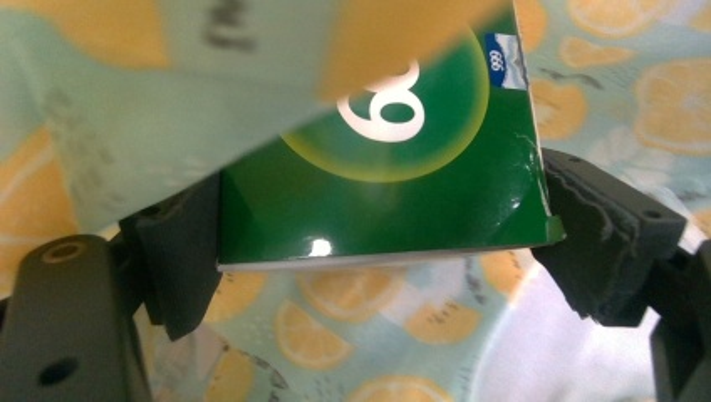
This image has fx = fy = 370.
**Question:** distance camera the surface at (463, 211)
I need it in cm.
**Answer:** Approximately 7.4 centimetres.

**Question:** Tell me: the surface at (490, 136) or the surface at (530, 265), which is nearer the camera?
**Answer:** The surface at (490, 136), I think.

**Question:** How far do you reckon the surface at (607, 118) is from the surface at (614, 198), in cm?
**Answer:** Just about 13.9 centimetres.

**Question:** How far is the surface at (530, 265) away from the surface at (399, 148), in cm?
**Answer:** Estimated: 12.3 centimetres.

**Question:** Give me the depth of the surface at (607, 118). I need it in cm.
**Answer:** Somewhere near 17.8 centimetres.

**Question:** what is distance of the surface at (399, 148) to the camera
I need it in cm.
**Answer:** I'd estimate 7.4 centimetres.

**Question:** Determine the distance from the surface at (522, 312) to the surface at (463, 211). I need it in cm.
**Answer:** I get 11.3 centimetres.

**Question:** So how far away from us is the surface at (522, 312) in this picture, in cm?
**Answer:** 16.2 centimetres.

